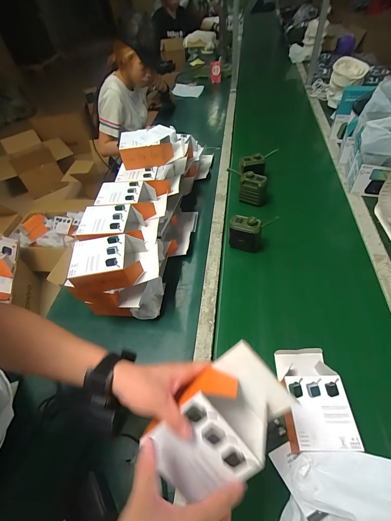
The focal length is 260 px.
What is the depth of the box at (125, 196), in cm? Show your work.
Edge pixels: (100, 188), (166, 207)
Real size ~ 18.2 cm
Size in pixels = sqrt((166 - 100)**2 + (207 - 188)**2) = 69 px
Distance = focal length * real size / size in pixels = 260 * 18.2 / 69 = 68.6 cm
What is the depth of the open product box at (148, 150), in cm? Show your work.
Edge pixels: (120, 157), (183, 144)
Real size ~ 18.4 cm
Size in pixels = sqrt((183 - 120)**2 + (157 - 144)**2) = 64 px
Distance = focal length * real size / size in pixels = 260 * 18.4 / 64 = 74.8 cm
